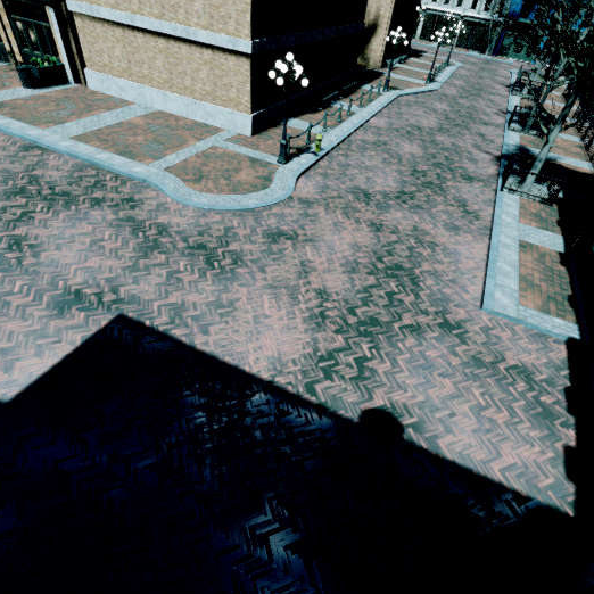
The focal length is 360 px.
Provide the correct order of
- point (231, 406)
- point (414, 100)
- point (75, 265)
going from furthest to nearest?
point (414, 100)
point (75, 265)
point (231, 406)

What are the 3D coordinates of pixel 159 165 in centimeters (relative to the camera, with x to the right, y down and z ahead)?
(-490, -471, 1335)

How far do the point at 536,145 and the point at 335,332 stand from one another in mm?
19805

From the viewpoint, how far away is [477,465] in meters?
6.28

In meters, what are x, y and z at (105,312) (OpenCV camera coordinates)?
(-4.18, 0.34, 8.16)

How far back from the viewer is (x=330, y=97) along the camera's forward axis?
21.8 m

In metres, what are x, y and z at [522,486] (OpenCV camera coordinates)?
(3.90, 3.27, 6.08)

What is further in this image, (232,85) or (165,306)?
(232,85)

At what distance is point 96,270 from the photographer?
914cm

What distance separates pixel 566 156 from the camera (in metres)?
19.2

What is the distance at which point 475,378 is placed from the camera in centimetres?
771

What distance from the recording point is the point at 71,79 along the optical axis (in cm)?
1892

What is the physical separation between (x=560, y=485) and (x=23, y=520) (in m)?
8.46

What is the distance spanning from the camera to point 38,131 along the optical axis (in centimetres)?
1441

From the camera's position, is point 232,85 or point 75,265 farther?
point 232,85

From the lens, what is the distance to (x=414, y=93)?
2636cm

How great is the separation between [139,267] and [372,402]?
21.4ft

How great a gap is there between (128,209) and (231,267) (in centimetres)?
416

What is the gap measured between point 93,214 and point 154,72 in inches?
383

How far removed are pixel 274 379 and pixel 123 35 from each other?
17525 millimetres

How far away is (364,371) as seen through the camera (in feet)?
24.9

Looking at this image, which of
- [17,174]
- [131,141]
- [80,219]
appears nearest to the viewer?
[80,219]

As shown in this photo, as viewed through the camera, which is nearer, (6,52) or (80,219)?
(80,219)
